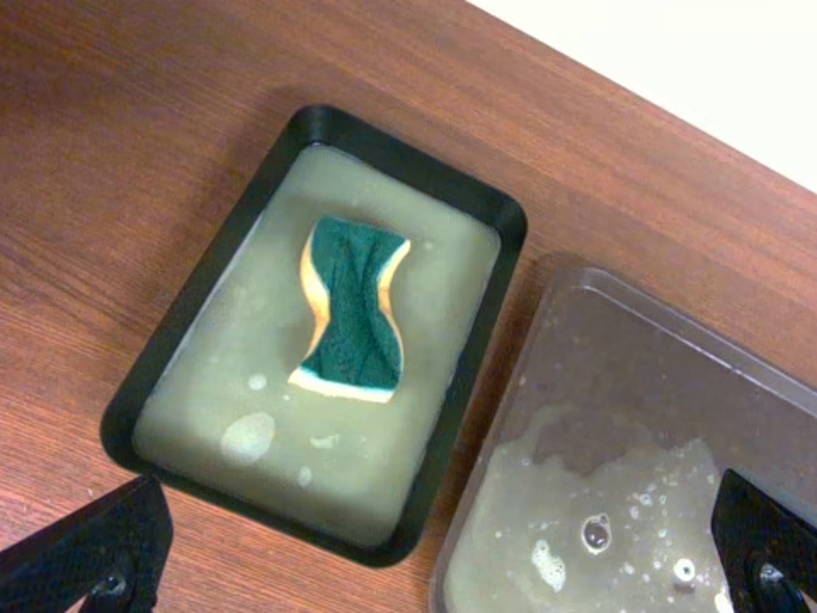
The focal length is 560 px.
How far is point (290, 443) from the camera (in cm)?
34.9
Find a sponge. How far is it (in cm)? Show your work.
Position in the image: (351, 256)
Opposite edges: (344, 397), (359, 223)
Size in the image = √((359 - 344)² + (397 - 223)²) = 175 px
Real size ≈ 11.7 cm
Distance from the camera = focal length × real size / size in the image = 560 × 11.7 / 175 = 37.4 cm
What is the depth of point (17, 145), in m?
0.36
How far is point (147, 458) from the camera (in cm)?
32.0
